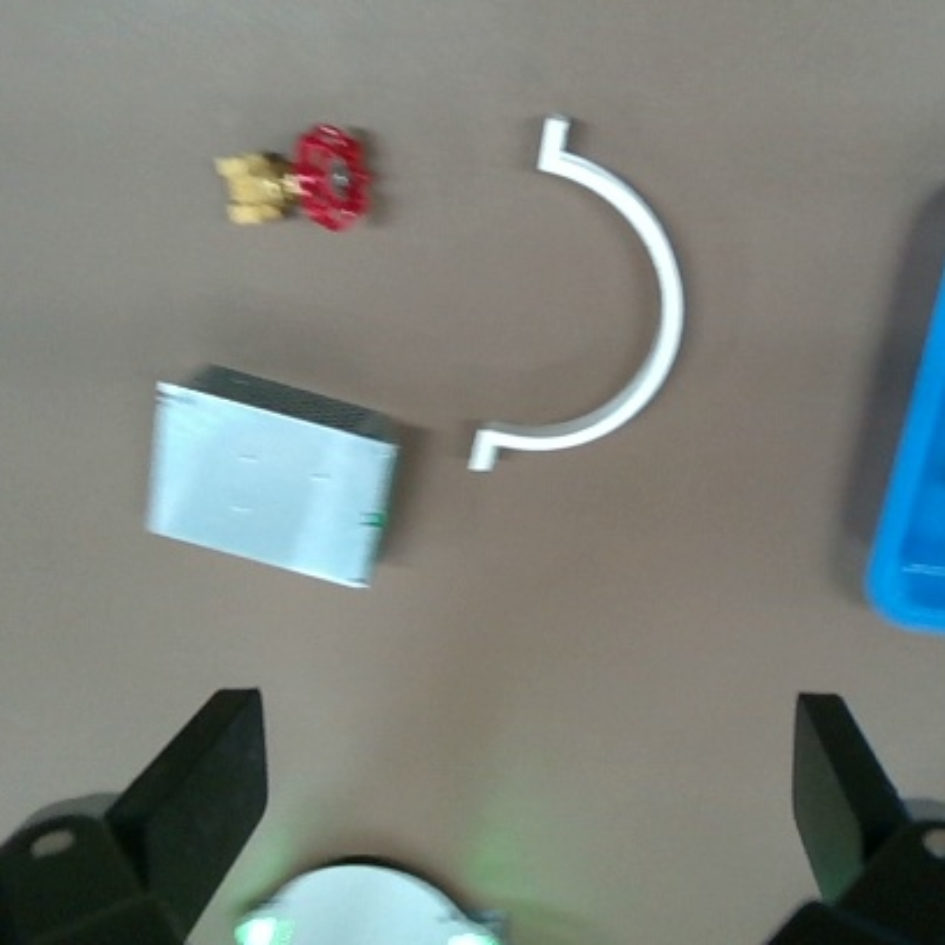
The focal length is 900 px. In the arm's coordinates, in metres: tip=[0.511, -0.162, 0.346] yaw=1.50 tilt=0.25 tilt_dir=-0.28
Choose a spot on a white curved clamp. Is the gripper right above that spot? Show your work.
White curved clamp: at (528, 437)
Where the gripper would land: (599, 301)
Error right in the picture ≈ -0.040 m
Error up in the picture ≈ -0.075 m
Picture right, in the arm's axes = (cos(yaw), sin(yaw)) = (cos(1.50), sin(1.50)) = (0.071, 0.997)
Picture up, in the arm's axes = (-sin(yaw), cos(yaw)) = (-0.997, 0.071)
Move = error right × picture right + error up × picture up = -0.040 × (0.071, 0.997) + (-0.075) × (-0.997, 0.071) = (0.072, -0.045) m
Goal = tip + move = (0.511, -0.162) + (0.072, -0.045) = (0.583, -0.207) m
Length of the move = √(0.072² + (-0.045)²) = 0.085 m
Lined up (within 0.02 m)? 0.085 ≥ 0.02, so no
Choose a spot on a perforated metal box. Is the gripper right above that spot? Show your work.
Perforated metal box: at (270, 472)
Where the gripper would land: (599, 301)
Error right in the picture ≈ -0.184 m
Error up in the picture ≈ -0.089 m
Picture right, in the arm's axes = (cos(yaw), sin(yaw)) = (cos(1.50), sin(1.50)) = (0.071, 0.997)
Picture up, in the arm's axes = (-sin(yaw), cos(yaw)) = (-0.997, 0.071)
Move = error right × picture right + error up × picture up = -0.184 × (0.071, 0.997) + (-0.089) × (-0.997, 0.071) = (0.076, -0.190) m
Goal = tip + move = (0.511, -0.162) + (0.076, -0.190) = (0.587, -0.352) m
Length of the move = √(0.076² + (-0.190)²) = 0.205 m
Lined up (within 0.02 m)? 0.205 ≥ 0.02, so no
